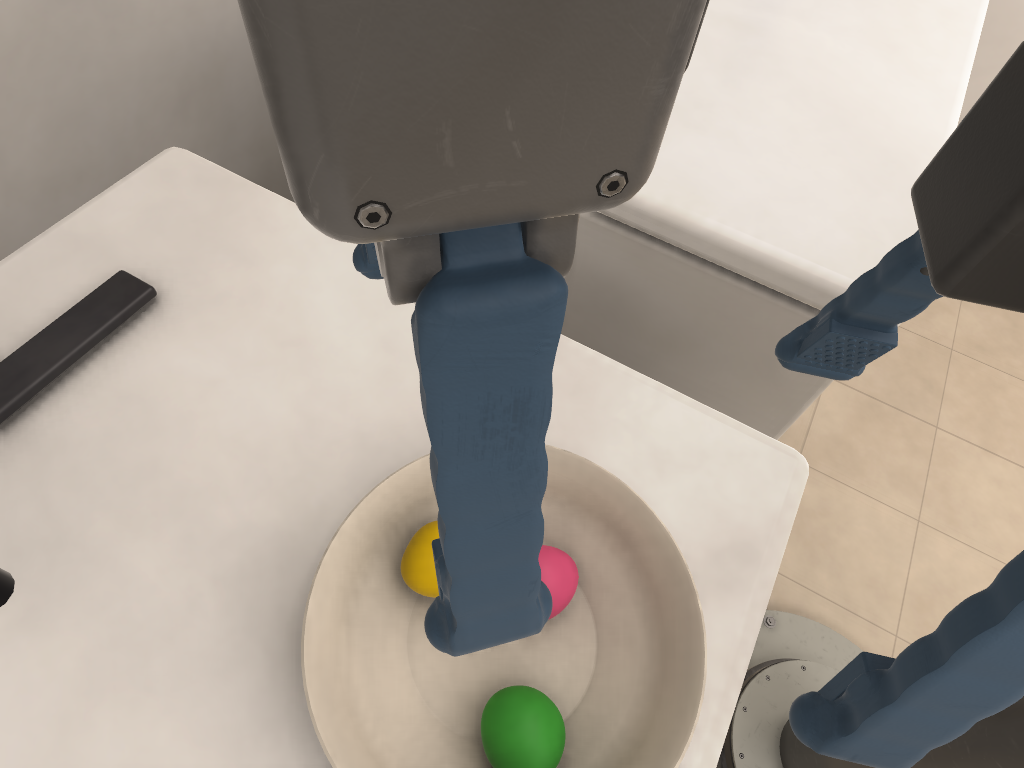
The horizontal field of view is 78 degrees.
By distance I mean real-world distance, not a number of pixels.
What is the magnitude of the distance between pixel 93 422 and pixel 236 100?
1.184 m

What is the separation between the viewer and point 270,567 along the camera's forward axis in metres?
0.439

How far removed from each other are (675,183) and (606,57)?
0.670 metres

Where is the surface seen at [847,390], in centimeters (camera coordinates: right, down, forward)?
(90.3, 1.7, 169.6)

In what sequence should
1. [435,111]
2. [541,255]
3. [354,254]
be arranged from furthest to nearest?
1. [354,254]
2. [541,255]
3. [435,111]

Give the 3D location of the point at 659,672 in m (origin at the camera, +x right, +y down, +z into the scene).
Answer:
(0.093, 0.182, 0.398)

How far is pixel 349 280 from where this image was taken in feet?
1.922

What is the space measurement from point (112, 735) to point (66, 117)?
1133mm

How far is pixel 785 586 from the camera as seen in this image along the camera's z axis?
138.8 centimetres

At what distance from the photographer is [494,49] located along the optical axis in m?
0.061

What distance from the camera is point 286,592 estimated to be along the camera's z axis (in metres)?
0.431

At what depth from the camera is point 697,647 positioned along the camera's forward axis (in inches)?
14.94

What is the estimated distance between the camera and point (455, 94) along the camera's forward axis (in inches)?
2.50

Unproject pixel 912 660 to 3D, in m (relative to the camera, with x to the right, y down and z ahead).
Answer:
(0.096, 0.066, 0.150)

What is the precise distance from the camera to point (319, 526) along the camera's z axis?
45.8cm

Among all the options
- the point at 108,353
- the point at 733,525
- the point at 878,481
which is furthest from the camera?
the point at 878,481

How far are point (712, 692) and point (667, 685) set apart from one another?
0.055 metres

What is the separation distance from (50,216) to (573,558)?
1.223 meters

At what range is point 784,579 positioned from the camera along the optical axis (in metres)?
1.397

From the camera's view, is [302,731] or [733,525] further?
[733,525]

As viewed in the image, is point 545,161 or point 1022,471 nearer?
point 545,161

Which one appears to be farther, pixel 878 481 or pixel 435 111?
pixel 878 481

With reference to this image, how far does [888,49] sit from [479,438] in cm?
105.5
